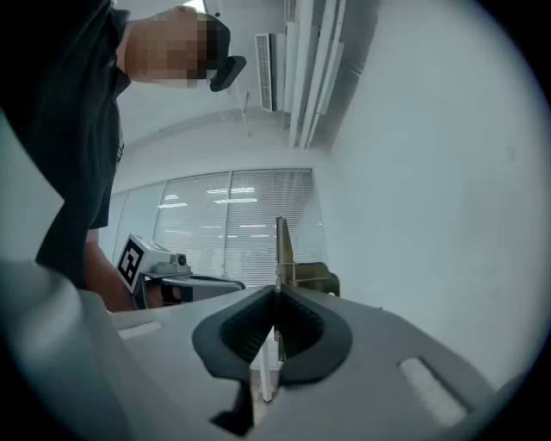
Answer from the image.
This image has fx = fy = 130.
In camera coordinates, point x=223, y=112 has a depth of 1.8 m.
Seen from the camera, point x=311, y=144 lies at a depth of 1.8 m.
Depth-wise, of point x=224, y=123 and point x=190, y=177, the nearer is point x=190, y=177.
